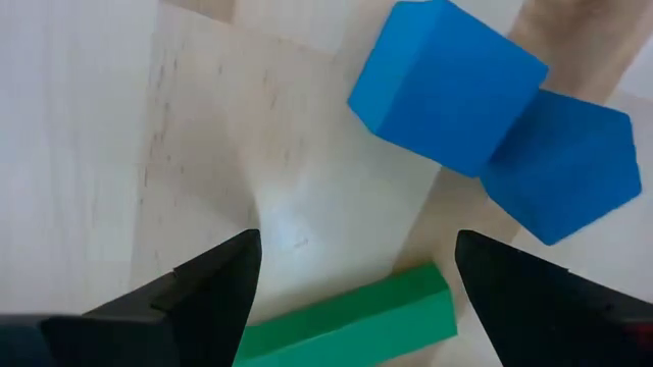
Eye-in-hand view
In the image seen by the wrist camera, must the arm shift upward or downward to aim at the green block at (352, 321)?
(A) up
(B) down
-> (B)
